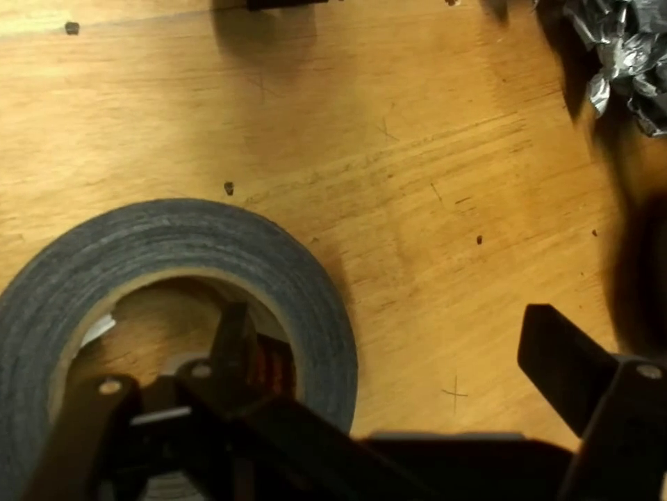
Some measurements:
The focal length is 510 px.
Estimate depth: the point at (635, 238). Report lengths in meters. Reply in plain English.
The point at (635, 238) sits 0.348 m from the camera.
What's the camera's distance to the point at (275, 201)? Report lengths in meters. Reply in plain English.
From the lens, the point at (275, 201) is about 0.232 m away.
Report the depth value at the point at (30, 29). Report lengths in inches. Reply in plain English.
The estimated depth of the point at (30, 29) from the camera is 7.4 in.
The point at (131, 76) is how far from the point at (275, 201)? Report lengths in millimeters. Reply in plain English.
The straight-line distance between the point at (275, 201) and the point at (131, 76) is 80 mm.
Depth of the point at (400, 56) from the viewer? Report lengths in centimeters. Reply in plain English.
Looking through the camera, the point at (400, 56) is about 26.8 cm away.
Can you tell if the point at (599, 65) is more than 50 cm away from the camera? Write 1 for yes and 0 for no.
0
